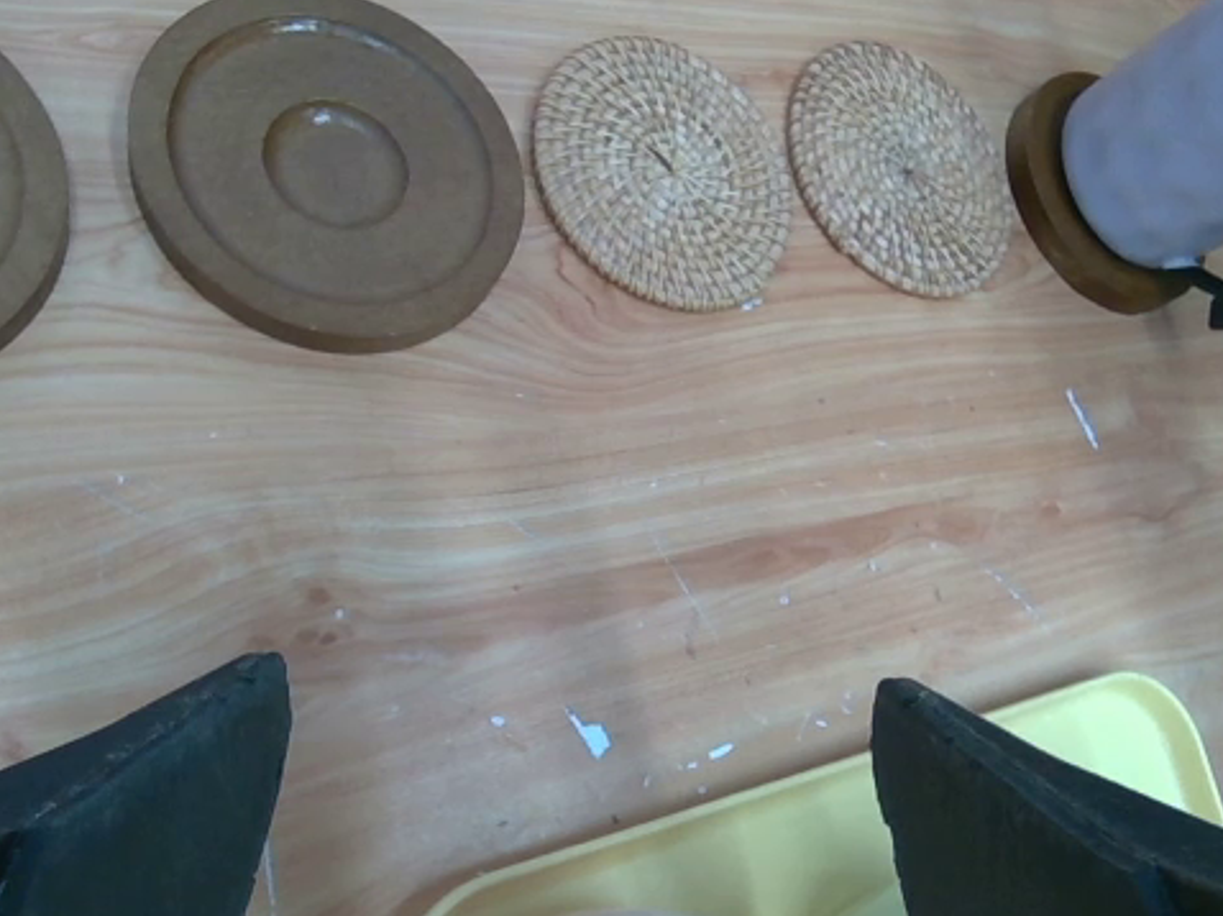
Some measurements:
Operator: Let's figure out how wide the dark coaster seen at column 323, row 162 is. In centimetres, please.
Robot: ~10.7 centimetres.
Operator: Let's figure out how wide the tan woven coaster seen at column 658, row 159 is. In centimetres, please.
Robot: ~9.5 centimetres.
Operator: Now find how far the dark coaster seen at column 323, row 162 is from the tan woven coaster seen at column 658, row 159. In centimetres, please.
Robot: ~11.3 centimetres.
Operator: Depth-wise, which is further back, the tan woven coaster seen at column 658, row 159 or the dark coaster seen at column 323, row 162?
Robot: The tan woven coaster.
